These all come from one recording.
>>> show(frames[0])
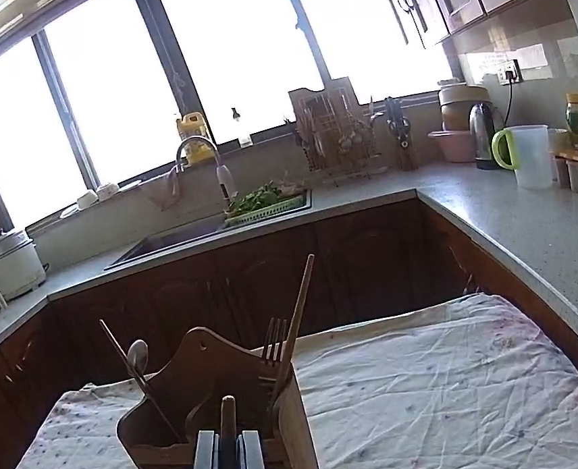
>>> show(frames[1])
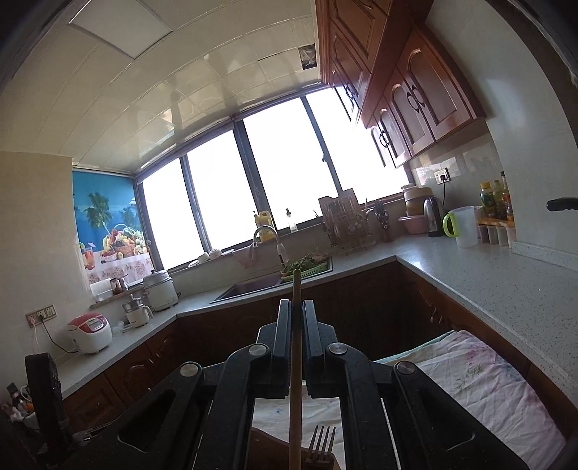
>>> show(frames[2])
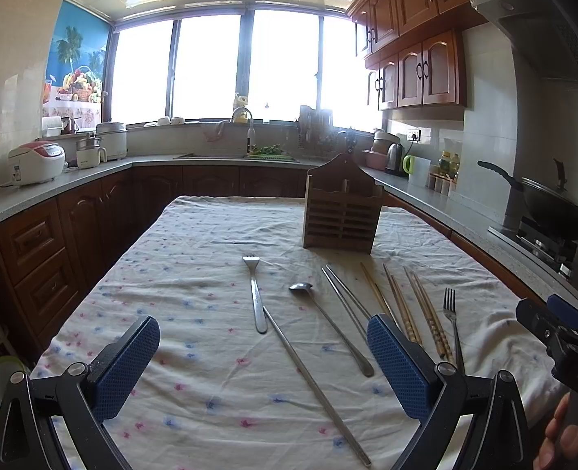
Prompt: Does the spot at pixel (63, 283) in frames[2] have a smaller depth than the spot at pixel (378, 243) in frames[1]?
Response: yes

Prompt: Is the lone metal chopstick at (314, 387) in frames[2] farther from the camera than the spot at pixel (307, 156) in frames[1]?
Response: no

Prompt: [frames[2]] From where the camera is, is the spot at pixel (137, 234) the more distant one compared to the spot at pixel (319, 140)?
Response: no

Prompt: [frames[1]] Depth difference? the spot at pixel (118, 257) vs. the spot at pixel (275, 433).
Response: 126.9 centimetres

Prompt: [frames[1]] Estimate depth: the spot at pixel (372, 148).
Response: 163.2 centimetres

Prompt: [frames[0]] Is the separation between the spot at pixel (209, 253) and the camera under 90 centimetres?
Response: no

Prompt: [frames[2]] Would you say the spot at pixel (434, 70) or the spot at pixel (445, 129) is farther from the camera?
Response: the spot at pixel (445, 129)

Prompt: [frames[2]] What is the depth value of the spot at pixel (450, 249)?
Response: 54.7 centimetres

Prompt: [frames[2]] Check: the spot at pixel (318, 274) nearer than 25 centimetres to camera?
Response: no

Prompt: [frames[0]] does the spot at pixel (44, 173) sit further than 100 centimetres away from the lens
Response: yes

